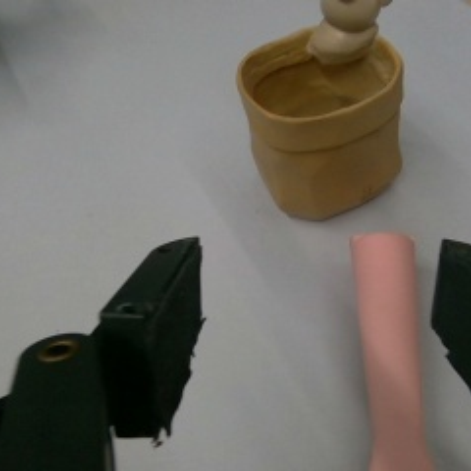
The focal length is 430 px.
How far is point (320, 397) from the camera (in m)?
0.194
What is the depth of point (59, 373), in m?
0.061
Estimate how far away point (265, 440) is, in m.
0.187
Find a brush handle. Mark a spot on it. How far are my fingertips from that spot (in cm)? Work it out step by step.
Where the fingertips would meet: pixel (309, 260), depth ≈ 11.2 cm
Brush handle: pixel (389, 324), depth ≈ 17.8 cm
Forward = object depth - fingertip depth = 17.8 - 11.2 = 6.6 cm
Right of the fingertips ≈ 3.9 cm
Down from the fingertips ≈ 3.1 cm
Straight-line distance = √(forward² + right² + down²) = √(6.6² + 3.9² + 3.1²) = 8.3 cm
